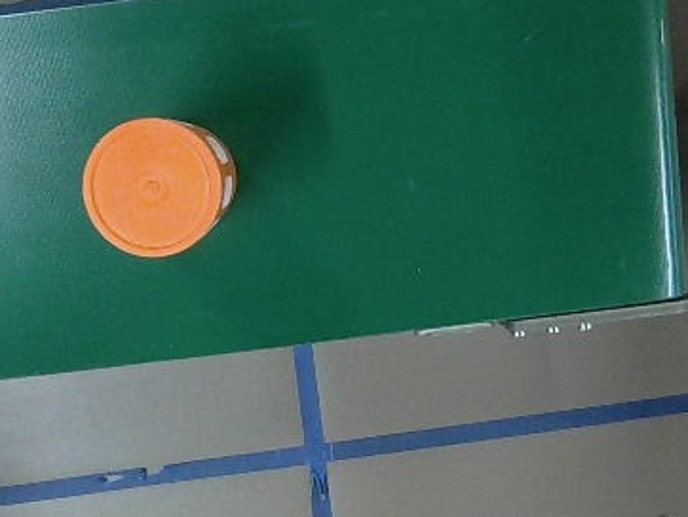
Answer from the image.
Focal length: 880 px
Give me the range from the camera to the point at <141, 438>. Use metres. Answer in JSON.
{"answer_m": 0.447}
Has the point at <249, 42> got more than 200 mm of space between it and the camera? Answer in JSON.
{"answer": true}
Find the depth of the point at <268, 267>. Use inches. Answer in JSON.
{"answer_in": 14.6}
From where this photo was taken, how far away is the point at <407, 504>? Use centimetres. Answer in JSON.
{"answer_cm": 46.2}
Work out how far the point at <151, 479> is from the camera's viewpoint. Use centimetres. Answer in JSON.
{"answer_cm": 45.1}
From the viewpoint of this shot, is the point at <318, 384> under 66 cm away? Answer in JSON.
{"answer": true}
